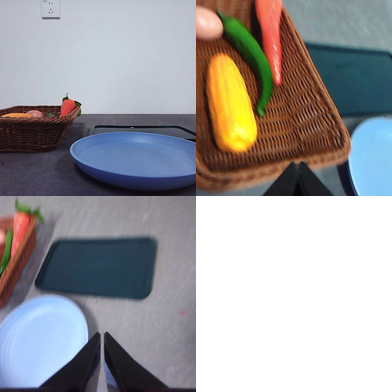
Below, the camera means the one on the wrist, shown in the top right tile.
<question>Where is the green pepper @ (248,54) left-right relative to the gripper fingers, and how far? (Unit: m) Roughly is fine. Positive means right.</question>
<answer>-0.07</answer>
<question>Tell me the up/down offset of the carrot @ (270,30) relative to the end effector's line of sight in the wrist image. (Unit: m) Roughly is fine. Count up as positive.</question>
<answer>0.03</answer>
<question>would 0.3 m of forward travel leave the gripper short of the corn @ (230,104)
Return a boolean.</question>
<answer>False</answer>
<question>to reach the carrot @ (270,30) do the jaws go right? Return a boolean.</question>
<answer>False</answer>
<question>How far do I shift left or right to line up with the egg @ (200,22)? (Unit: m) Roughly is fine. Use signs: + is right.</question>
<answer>-0.14</answer>
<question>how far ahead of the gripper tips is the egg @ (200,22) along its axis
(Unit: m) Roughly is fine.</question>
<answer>0.30</answer>
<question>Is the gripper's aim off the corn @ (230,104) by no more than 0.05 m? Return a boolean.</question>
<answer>False</answer>
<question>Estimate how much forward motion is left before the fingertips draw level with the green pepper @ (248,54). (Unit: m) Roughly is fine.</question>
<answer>0.31</answer>
